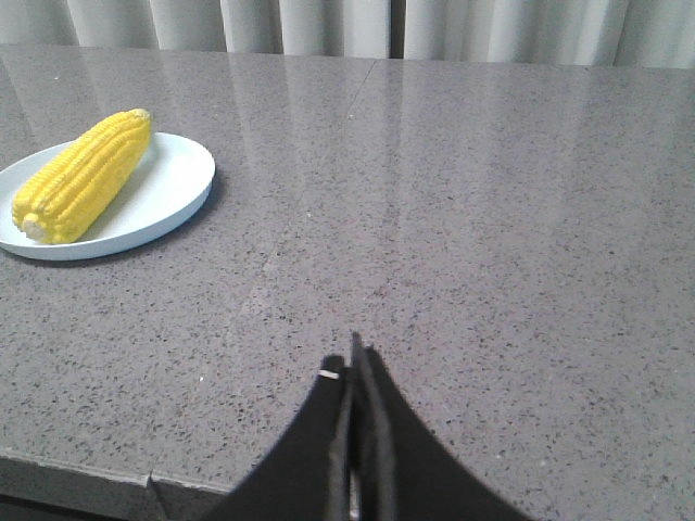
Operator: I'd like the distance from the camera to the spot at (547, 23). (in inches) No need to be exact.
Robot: 28 in
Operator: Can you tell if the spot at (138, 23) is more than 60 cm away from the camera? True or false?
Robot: true
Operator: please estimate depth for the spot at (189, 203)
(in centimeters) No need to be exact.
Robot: 41 cm
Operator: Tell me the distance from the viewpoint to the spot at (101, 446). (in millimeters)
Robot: 265 mm
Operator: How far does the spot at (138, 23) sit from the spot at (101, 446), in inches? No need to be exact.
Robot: 29 in
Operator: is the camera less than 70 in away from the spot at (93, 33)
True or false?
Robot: true
